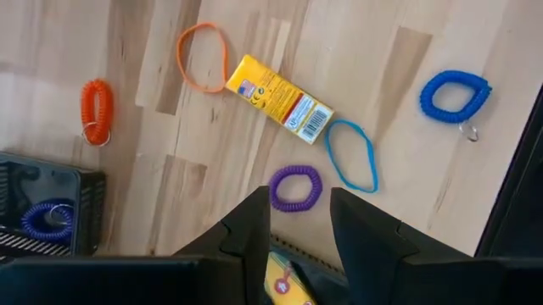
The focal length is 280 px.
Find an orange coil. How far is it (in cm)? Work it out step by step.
Position in the image: (97, 125)
Edges: (95, 144), (98, 79)
Span in pixels = sqrt((98 - 95)^2 + (144 - 79)^2) = 65 px
Physical span: about 6.5 cm
Depth = focal length * physical span / span in pixels = 280 * 6.5 / 65 = 28.0 cm
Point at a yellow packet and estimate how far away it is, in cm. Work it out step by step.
Position in the image: (272, 94)
Edges: (236, 70), (322, 128)
Span in pixels = sqrt((322 - 236)^2 + (128 - 70)^2) = 104 px
Physical span: about 9.4 cm
Depth = focal length * physical span / span in pixels = 280 * 9.4 / 104 = 25.3 cm
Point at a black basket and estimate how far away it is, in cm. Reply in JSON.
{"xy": [36, 180], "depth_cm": 29.1}
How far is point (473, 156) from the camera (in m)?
0.251
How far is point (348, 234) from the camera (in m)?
0.084
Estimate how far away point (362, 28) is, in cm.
24.7
